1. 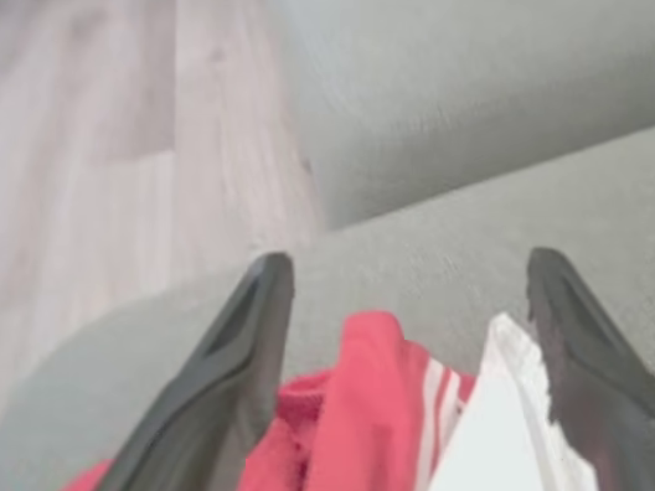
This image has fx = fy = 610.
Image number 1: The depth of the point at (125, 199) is 112.5 cm.
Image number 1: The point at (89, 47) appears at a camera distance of 164.9 cm.
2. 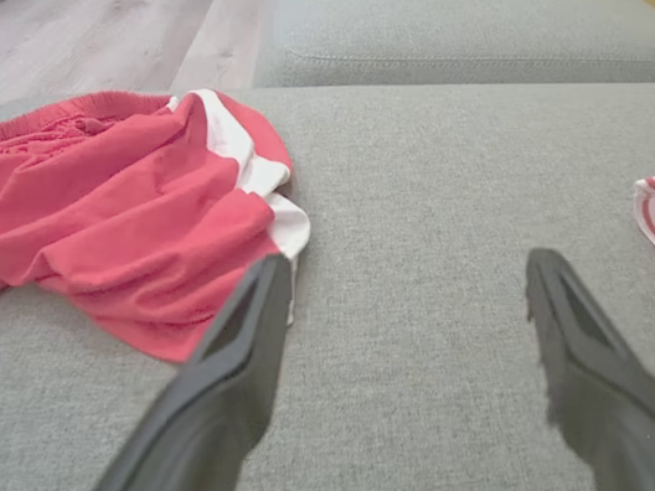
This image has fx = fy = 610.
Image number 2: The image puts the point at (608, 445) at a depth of 7.2 cm.
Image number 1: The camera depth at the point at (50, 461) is 30.3 cm.
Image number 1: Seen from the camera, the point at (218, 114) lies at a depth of 125.1 cm.
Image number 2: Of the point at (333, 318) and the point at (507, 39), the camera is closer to the point at (333, 318).
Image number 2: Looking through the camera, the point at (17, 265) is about 27.7 cm away.
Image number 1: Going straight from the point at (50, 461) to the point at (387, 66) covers 39.8 cm.
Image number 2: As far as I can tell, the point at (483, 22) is 69.1 cm from the camera.
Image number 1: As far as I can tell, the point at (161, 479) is 6.8 cm from the camera.
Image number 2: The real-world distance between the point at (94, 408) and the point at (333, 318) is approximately 9.7 cm.
